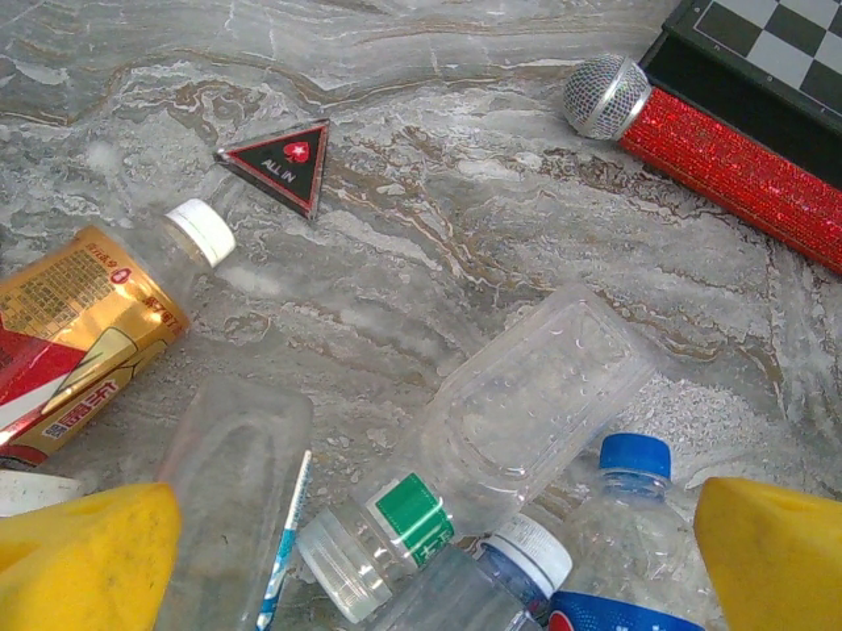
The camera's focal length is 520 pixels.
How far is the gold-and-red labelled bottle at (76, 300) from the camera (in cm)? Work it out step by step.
Physical span ~ 5.7 cm
Opposite edges: (38, 259), (142, 371)
Span in the image = sqrt((142 - 38)**2 + (371 - 259)**2) = 153 px
Depth = focal length * physical span / span in the image = 520 * 5.7 / 153 = 19.4 cm
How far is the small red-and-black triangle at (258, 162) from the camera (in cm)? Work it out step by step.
Physical span ~ 5.8 cm
Opposite edges: (217, 157), (322, 170)
Span in the image = sqrt((322 - 217)**2 + (170 - 157)**2) = 106 px
Depth = focal length * physical span / span in the image = 520 * 5.8 / 106 = 28.5 cm
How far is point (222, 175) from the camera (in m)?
0.287
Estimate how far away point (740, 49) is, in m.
0.344
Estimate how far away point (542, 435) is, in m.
0.201
